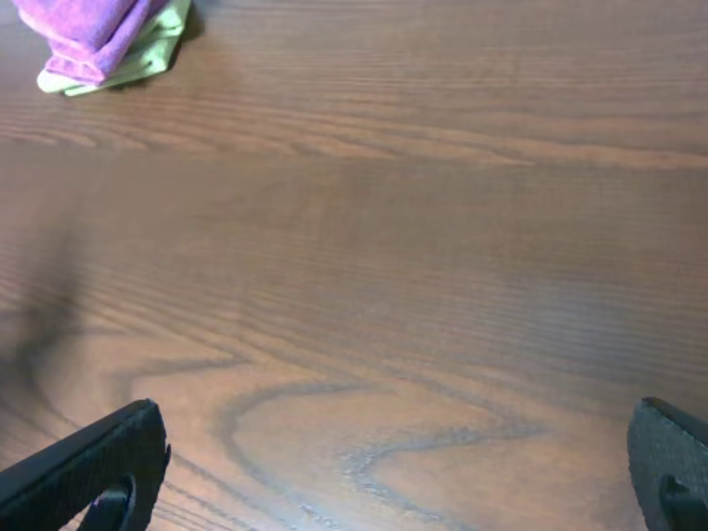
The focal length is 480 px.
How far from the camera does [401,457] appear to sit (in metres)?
0.272

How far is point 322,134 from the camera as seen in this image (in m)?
0.419

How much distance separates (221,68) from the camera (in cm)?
51.7

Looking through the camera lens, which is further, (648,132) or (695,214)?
(648,132)

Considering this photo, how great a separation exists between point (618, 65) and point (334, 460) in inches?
13.77

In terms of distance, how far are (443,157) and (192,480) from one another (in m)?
0.283

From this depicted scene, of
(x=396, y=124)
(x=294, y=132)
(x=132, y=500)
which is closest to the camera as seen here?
(x=132, y=500)

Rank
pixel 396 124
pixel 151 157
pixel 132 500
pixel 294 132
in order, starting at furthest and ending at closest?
1. pixel 151 157
2. pixel 294 132
3. pixel 396 124
4. pixel 132 500

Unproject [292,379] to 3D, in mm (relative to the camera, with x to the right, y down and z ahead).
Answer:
(-39, 75, 319)

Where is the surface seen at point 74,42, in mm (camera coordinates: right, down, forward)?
(-281, -226, 499)

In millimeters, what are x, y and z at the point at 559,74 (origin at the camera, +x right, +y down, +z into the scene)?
(162, -151, 364)

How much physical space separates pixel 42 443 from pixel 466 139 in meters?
0.386

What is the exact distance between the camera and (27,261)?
0.465 m

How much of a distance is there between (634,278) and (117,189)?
0.450 meters

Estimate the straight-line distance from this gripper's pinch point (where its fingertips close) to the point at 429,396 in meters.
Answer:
0.197

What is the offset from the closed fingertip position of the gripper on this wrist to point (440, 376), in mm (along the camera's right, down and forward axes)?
(45, 33, 191)

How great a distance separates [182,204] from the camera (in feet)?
1.425

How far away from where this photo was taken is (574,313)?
0.905 feet

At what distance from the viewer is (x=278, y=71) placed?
1.584 ft

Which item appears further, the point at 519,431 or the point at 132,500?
the point at 519,431

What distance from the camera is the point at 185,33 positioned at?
577 mm

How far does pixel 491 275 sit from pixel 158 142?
36.2 centimetres

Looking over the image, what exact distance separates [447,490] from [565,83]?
304 mm

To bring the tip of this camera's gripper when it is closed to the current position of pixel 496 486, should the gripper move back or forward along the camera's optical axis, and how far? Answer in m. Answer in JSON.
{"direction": "forward", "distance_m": 0.154}

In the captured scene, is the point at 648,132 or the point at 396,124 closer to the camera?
the point at 648,132

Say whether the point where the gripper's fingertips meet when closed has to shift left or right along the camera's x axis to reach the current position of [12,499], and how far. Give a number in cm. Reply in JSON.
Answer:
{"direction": "left", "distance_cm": 5.2}

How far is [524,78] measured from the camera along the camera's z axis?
0.374 m
